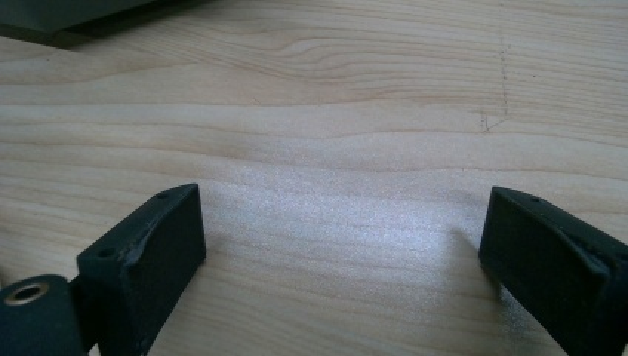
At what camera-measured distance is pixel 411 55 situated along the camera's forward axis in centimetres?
6.8

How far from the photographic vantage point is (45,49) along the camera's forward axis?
0.217 ft

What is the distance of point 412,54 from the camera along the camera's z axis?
6.8 cm
